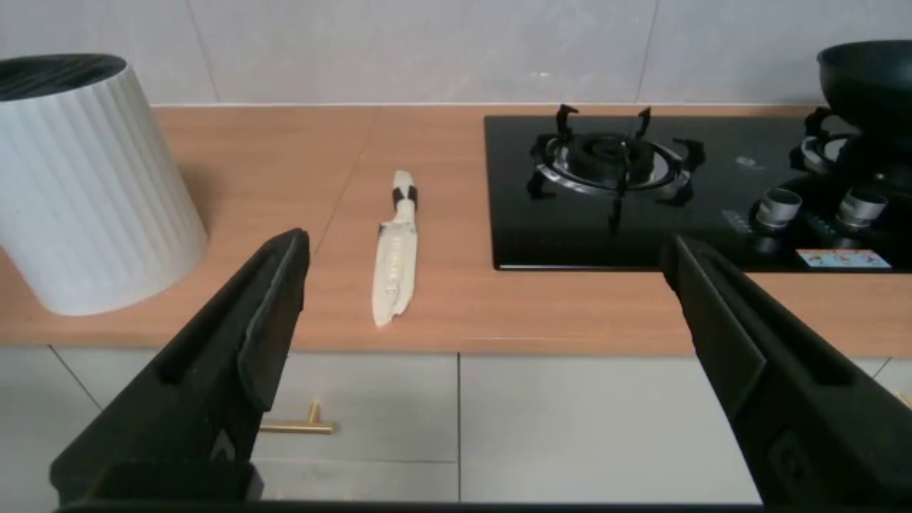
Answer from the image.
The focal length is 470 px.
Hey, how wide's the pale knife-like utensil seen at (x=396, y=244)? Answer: 4.1cm
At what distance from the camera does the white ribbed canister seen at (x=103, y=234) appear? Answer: 40.8cm
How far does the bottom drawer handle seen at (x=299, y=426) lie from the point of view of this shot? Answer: 53.3cm
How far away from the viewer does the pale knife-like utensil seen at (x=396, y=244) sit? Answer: 48.5cm
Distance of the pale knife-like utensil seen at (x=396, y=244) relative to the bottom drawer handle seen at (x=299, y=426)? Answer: 24.4cm
